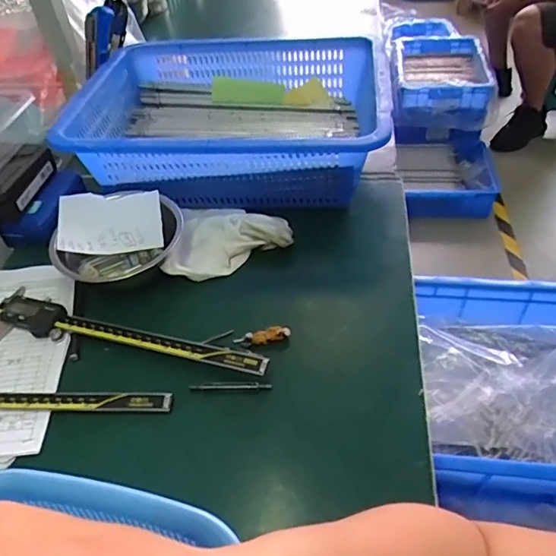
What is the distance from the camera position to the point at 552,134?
171.4 centimetres

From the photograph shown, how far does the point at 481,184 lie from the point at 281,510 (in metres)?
1.269

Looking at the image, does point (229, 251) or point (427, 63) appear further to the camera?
point (427, 63)

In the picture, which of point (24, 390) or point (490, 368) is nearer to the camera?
point (24, 390)

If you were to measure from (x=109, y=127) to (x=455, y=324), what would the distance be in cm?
55.8

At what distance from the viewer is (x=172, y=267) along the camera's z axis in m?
0.495

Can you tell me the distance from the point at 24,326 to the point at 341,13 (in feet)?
4.551

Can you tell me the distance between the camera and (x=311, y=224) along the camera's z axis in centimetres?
54.1

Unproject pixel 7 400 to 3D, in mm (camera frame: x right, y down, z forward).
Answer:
(-228, 103, 426)

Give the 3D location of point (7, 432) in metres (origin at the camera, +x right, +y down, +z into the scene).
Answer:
(-0.218, 0.125, 0.409)

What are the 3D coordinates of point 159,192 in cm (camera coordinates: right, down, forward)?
(-12.6, -9.1, 53.8)

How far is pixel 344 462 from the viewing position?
392 millimetres

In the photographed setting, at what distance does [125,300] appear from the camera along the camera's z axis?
50.5 cm

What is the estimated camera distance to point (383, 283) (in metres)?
0.474

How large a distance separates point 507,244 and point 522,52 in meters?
0.535

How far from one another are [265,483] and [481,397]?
40.7cm

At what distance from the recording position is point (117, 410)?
41.5cm

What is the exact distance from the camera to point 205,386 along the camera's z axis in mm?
420

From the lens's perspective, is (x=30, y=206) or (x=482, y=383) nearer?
(x=30, y=206)

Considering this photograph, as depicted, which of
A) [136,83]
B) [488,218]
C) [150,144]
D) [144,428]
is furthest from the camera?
[488,218]

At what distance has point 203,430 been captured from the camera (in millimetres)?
411

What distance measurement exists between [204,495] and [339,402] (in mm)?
129

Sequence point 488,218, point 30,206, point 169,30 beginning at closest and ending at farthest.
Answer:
point 30,206
point 169,30
point 488,218
